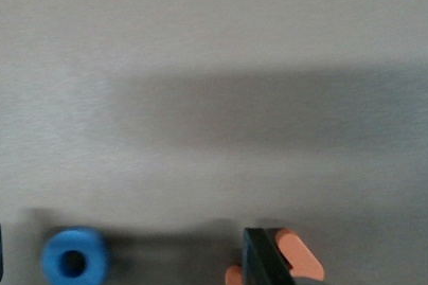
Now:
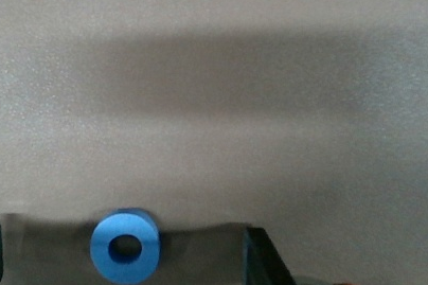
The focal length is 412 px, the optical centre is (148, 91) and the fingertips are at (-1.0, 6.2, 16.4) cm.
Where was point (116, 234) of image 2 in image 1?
[64, 249]
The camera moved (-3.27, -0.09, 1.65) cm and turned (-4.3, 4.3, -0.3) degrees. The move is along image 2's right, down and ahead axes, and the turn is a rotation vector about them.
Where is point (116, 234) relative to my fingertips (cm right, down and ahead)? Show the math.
Same point in image 1: (64, 249)
Lens distortion: small
Corrected for the turn = (64, 249) rotated by (4.3, -4.3, 0.3) degrees = (33, 216)
Parallax in x = 33 - 116 = -83 px
Pixels from centre = 33 - 148 = -115 px
Depth = (focal length * move right - pixels from centre * move ahead) / parallax = (412 * (-3.27) - (-115) * 1.65) / (-83) = (-1347.24 - (-189.75)) / (-83) = -1157.49 / (-83) = 13.9 cm
Right of the camera = (x - centre x) * depth / focal length = (116 - 148) * 13.9 / 412 = -1.1 cm
Down from the camera = (y - centre y) * depth / focal length = (234 - 91) * 13.9 / 412 = 4.8 cm
From the fingertips = (right, down, depth) - fingertips = (-1.1, 4.8, 13.9) - (-1.0, 6.2, 16.4) = (-0.1, -1.4, -2.5) cm
Between the fingers? maybe
